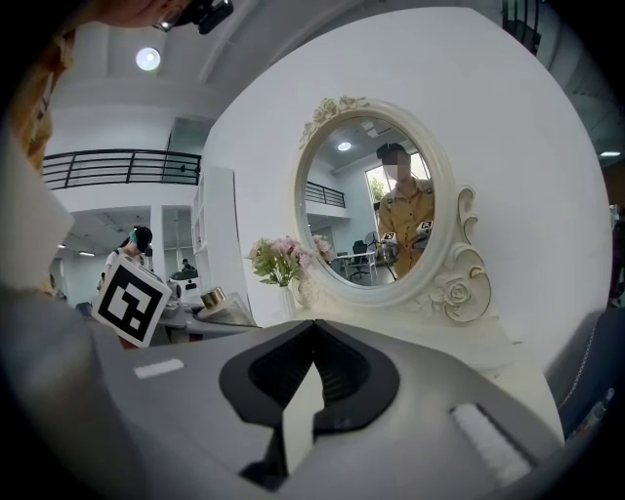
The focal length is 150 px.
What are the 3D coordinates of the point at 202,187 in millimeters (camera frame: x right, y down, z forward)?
(-888, -497, 963)

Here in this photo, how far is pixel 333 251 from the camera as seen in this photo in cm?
51.2

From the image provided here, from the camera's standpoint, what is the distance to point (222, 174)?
0.998 m

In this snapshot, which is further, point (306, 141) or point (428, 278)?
point (306, 141)

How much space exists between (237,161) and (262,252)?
3.256 feet

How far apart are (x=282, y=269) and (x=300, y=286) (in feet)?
0.365

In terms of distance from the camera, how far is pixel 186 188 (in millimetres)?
2291

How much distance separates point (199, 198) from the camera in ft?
3.387

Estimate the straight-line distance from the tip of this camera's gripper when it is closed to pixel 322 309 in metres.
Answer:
0.460

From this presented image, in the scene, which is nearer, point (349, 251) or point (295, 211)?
point (349, 251)

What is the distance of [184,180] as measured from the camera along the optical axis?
233.1cm

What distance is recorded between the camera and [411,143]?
0.899ft

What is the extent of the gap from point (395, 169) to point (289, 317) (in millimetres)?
576

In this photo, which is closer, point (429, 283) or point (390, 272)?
point (429, 283)

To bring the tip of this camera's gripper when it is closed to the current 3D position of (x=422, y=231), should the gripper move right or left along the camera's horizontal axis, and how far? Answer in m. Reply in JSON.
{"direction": "right", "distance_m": 0.265}

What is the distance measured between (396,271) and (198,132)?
4.973m

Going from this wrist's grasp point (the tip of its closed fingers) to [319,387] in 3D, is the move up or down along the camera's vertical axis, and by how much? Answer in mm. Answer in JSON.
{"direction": "down", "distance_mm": 221}

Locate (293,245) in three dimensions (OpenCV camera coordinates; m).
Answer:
(-0.069, -0.015, 0.500)

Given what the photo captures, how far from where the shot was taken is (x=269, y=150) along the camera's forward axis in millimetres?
696

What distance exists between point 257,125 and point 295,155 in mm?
634

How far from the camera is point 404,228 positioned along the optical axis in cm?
34.0

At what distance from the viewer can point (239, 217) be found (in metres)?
1.013

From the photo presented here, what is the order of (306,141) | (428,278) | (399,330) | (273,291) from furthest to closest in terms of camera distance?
(273,291) → (306,141) → (399,330) → (428,278)

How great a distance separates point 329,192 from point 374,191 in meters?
0.160

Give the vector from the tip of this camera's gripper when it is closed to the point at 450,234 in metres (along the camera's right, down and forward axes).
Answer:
(0.296, -0.085, 0.137)

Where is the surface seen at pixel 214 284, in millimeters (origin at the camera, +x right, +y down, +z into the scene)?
(-689, 241, 895)

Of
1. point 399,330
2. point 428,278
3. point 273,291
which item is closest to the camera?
point 428,278
